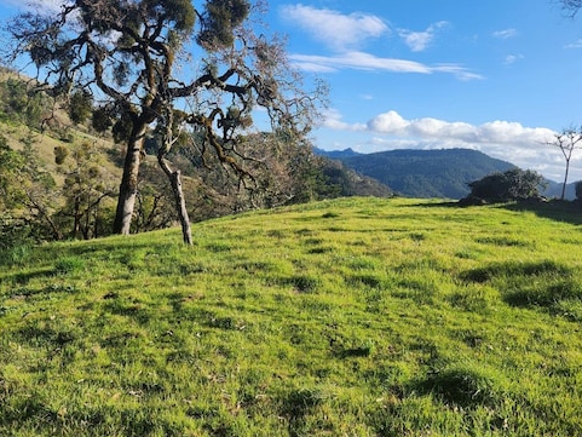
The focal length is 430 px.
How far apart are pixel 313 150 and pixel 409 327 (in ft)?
49.1

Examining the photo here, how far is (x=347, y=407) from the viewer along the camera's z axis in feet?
16.1

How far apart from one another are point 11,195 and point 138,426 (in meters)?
23.1

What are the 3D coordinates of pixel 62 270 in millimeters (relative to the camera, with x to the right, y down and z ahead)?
(-5677, 1301, 10654)

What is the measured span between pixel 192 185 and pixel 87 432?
146ft

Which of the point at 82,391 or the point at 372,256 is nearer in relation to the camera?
the point at 82,391

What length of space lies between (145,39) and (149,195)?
20236 millimetres

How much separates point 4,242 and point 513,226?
62.9ft

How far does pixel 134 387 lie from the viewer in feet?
17.7

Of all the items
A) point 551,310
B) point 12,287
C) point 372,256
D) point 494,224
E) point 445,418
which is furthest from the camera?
point 494,224

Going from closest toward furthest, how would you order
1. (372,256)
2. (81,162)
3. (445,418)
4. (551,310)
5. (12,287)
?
(445,418) < (551,310) < (12,287) < (372,256) < (81,162)

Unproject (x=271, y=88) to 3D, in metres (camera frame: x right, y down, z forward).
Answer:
(-0.82, -5.52, 18.54)

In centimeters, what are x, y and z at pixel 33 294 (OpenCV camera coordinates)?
(-547, 163, 909)

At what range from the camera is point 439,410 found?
478 cm

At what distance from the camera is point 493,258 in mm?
11112

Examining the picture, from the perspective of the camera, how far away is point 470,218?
2074 cm

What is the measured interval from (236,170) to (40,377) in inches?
585

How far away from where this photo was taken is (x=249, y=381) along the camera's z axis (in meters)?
5.53

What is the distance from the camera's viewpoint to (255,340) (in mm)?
6729

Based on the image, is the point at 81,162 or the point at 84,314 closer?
the point at 84,314

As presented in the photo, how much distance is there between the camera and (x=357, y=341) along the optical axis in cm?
663

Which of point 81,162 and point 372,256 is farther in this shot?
point 81,162

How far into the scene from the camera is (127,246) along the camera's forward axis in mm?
13454
